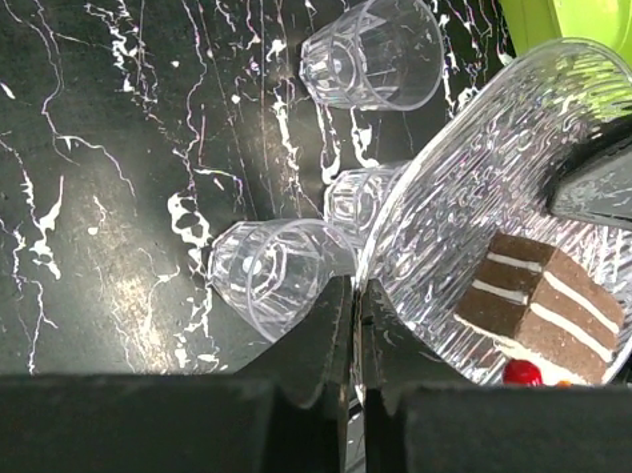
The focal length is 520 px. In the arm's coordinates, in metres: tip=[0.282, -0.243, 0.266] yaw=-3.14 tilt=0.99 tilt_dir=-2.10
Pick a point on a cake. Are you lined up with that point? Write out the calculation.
Cake: at (530, 299)
Going straight down, the gripper lands at: (125, 226)
Gap right in the picture ≈ 0.049 m
Gap up in the picture ≈ -0.006 m
Picture right, in the arm's axes = (cos(yaw), sin(yaw)) = (cos(-3.14), sin(-3.14)) = (-1.000, -0.002)
Picture up, in the arm's axes = (-sin(yaw), cos(yaw)) = (0.002, -1.000)
Move = gap right * picture right + gap up * picture up = 0.049 * (-1.000, -0.002) + (-0.006) * (0.002, -1.000) = (-0.049, 0.006) m
Target = tip + move = (0.282, -0.243) + (-0.049, 0.006) = (0.233, -0.237) m
Distance to move = sqrt((-0.049)^2 + 0.006^2) = 0.049 m
Lined up (within 0.02 m)? 0.049 >= 0.02, so no
